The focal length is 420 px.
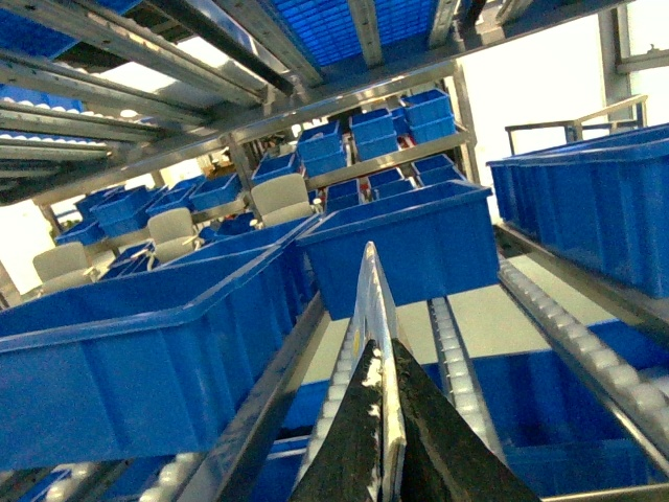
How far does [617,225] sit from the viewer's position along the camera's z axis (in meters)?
0.503

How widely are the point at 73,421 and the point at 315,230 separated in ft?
1.607

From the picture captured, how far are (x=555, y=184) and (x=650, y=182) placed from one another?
25.0 cm

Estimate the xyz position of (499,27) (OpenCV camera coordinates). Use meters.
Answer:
(0.356, -0.536, 0.968)

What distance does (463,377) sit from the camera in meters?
0.490

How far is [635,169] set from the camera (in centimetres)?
44.9

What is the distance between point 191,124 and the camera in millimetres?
1128

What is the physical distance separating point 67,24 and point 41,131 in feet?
1.597

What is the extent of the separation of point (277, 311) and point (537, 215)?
498 mm

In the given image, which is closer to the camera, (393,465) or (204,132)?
(393,465)

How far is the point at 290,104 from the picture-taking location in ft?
3.528

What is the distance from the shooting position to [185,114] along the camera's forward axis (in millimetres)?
1039

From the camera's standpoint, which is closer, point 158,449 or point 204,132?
point 158,449

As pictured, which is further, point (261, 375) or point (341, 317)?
point (341, 317)

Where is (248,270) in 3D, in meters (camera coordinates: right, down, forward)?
(-0.127, 0.014, 0.559)

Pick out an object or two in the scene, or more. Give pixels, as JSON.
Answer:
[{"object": "bag", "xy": [371, 303]}]

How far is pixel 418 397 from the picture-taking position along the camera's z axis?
0.076 metres

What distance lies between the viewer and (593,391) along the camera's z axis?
1.446ft
